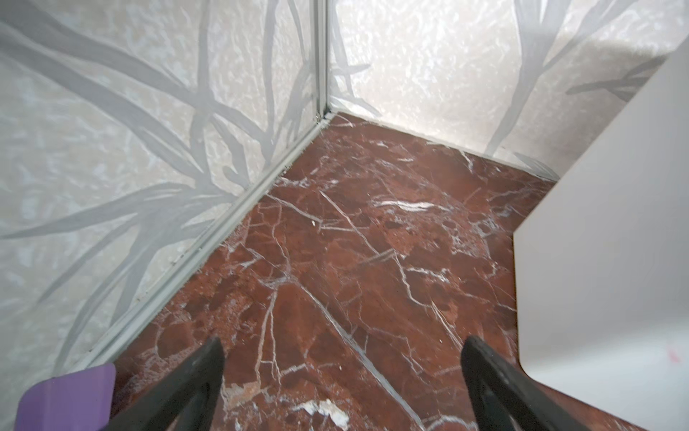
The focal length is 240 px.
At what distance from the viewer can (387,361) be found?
0.855 ft

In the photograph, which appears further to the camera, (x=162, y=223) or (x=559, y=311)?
(x=162, y=223)

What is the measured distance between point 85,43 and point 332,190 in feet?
0.99

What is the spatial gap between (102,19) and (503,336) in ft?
1.64

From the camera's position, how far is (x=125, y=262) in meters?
0.30

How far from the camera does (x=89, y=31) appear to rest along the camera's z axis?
208 millimetres

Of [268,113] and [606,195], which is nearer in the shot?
[606,195]

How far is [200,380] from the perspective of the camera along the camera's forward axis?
0.08 metres

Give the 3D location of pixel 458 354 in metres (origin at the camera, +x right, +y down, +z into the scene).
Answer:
(0.128, 0.145, 0.268)

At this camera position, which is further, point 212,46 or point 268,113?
point 268,113

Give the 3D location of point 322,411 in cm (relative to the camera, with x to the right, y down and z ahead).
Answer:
(-2.0, 17.7, 23.3)

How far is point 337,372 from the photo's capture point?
0.828ft

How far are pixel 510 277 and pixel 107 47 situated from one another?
50.8 centimetres

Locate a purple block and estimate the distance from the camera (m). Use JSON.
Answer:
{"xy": [67, 399], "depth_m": 0.210}

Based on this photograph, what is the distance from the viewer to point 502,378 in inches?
2.83

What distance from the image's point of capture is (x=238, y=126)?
1.292ft

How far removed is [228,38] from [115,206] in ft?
0.80

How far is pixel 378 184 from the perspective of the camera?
421 mm
